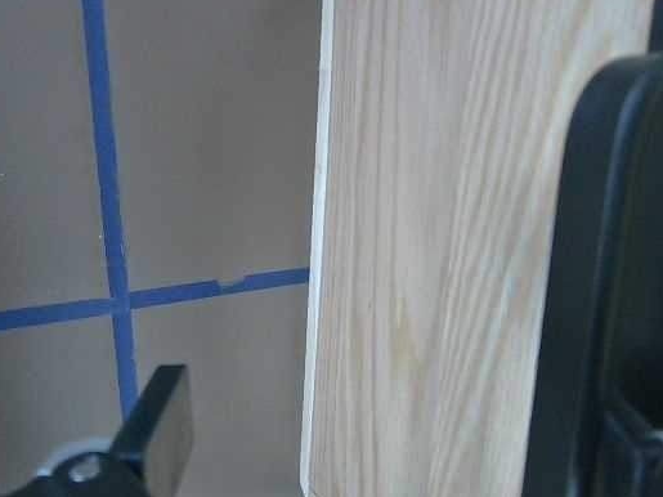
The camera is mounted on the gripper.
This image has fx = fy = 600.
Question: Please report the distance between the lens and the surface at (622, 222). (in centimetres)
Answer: 11.9 centimeters

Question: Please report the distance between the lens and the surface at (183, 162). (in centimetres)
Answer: 31.6 centimeters

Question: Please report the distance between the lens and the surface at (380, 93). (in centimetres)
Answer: 27.4 centimeters

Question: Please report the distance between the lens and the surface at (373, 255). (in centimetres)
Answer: 28.7 centimeters

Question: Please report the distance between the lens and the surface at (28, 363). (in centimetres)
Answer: 30.7 centimeters

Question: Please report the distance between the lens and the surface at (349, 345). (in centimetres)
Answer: 31.5 centimeters

